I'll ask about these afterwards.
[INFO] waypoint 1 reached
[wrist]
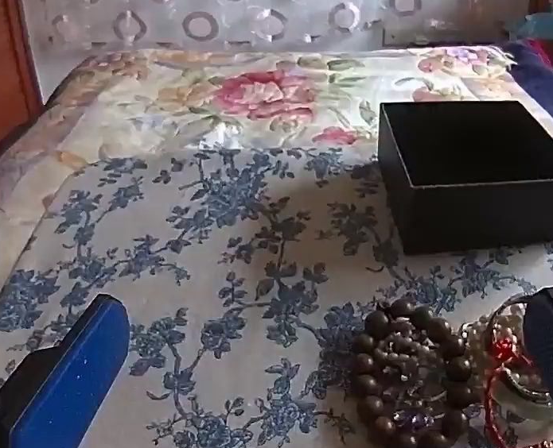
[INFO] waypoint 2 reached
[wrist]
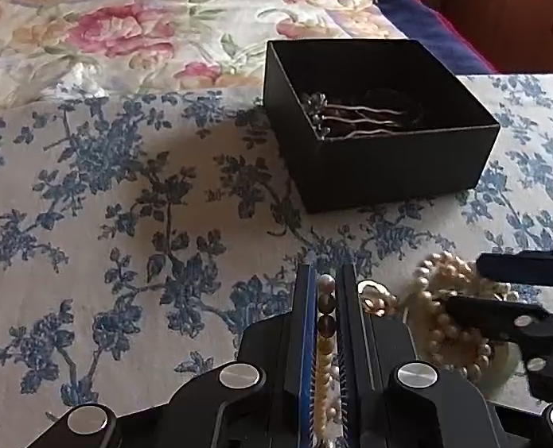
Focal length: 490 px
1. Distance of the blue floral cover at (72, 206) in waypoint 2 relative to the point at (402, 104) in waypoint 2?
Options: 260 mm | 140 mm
260 mm
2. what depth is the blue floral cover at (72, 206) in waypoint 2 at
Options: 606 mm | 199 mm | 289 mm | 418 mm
289 mm
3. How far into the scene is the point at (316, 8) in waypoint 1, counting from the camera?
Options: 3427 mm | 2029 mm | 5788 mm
2029 mm
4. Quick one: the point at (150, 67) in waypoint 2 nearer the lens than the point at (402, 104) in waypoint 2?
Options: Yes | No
No
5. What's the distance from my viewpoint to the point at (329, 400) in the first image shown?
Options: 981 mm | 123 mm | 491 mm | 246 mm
246 mm
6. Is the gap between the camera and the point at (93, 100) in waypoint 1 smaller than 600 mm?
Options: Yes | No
No
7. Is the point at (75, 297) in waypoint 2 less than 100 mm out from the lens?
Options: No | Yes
No
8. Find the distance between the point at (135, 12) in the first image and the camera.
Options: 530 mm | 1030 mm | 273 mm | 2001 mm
2001 mm
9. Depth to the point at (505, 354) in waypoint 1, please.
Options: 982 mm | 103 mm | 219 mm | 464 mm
219 mm
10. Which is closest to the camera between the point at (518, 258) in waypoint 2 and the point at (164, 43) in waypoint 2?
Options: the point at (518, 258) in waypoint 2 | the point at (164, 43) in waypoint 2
the point at (518, 258) in waypoint 2
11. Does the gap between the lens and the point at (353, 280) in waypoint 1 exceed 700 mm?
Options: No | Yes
No
